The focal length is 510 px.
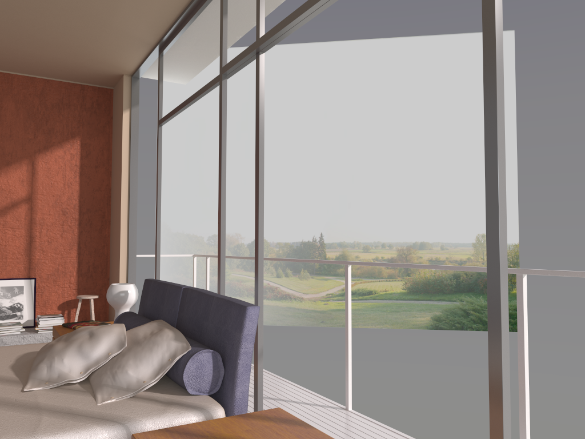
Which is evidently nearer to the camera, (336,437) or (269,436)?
(269,436)

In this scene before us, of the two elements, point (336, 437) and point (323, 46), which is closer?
point (336, 437)

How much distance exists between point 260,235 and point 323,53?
69.5 feet

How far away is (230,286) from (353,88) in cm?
1043

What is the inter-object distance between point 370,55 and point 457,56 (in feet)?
12.2

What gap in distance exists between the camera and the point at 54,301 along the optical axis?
5.89m

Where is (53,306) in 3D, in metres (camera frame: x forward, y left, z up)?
(5.88, 2.77, -1.01)

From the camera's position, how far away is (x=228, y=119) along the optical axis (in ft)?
76.5

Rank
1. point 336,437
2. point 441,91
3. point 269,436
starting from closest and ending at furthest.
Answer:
point 269,436
point 336,437
point 441,91

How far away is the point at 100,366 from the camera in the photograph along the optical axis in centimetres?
228

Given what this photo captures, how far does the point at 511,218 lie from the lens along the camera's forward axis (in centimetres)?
2115

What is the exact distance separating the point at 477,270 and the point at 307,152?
20372mm

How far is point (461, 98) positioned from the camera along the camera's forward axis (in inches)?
855

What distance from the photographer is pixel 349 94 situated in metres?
22.5

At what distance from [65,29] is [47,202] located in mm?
2142

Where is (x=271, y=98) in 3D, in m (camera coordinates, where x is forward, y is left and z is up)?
(23.05, 0.95, 5.50)

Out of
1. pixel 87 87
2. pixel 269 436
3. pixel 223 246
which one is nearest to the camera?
pixel 269 436

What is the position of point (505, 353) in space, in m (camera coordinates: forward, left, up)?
(1.53, -0.65, -0.41)

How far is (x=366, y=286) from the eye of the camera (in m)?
21.9

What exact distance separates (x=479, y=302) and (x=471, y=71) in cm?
979

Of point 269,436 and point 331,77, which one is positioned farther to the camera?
point 331,77

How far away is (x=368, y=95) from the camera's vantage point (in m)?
22.4

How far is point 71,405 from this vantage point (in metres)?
1.96
